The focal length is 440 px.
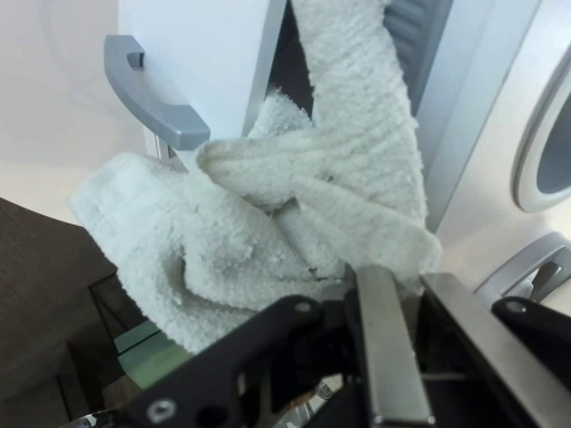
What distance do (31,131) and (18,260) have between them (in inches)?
47.38

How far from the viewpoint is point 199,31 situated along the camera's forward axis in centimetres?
21.7

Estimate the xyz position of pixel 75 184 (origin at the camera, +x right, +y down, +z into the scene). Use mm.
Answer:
(-270, -38, 572)

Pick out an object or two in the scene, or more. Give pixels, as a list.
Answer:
- white towel [250, 238]

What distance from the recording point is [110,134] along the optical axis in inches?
21.56

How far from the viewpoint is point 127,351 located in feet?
5.144

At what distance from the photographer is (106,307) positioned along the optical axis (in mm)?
1845

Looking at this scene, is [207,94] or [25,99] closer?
[207,94]

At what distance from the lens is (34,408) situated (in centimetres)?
190.1

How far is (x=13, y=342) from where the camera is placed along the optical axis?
1.725 metres

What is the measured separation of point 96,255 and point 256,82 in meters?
1.652

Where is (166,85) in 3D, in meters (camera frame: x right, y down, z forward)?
(-0.070, -0.076, 0.261)

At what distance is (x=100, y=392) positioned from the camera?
2.112m

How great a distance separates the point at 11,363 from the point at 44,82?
1.732 meters

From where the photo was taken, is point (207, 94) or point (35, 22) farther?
point (35, 22)

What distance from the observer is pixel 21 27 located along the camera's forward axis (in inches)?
16.59

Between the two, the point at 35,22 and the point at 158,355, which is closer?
the point at 35,22

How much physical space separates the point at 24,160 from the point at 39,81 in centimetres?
10.4
